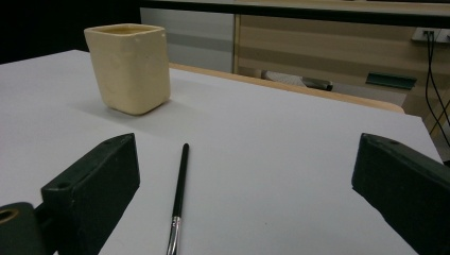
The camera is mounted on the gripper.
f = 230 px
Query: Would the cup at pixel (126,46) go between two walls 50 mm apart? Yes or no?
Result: No.
